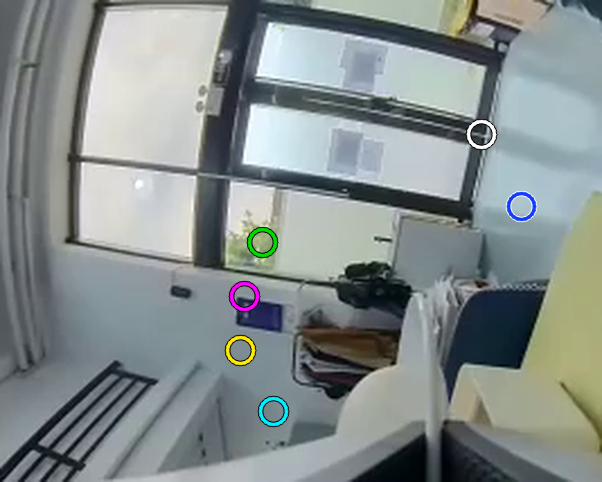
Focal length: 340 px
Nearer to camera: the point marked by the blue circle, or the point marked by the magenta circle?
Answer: The point marked by the blue circle.
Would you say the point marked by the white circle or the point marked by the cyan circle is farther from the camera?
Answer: The point marked by the cyan circle.
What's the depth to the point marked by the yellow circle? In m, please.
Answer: 3.7 m.
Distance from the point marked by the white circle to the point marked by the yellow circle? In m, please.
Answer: 3.3 m.
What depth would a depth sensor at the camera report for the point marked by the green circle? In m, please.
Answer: 3.8 m.
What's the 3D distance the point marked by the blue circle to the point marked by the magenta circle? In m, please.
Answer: 2.7 m.
